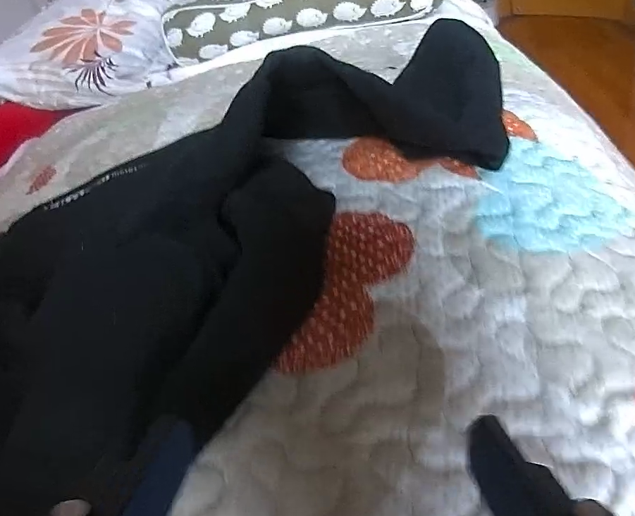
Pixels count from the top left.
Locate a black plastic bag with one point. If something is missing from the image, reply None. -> None
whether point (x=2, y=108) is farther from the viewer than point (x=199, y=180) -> Yes.
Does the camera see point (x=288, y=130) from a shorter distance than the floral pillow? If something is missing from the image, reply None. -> Yes.
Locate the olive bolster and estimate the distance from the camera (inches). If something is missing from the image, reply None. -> (x=305, y=5), 20.5 in
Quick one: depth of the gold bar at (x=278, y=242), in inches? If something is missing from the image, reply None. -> None
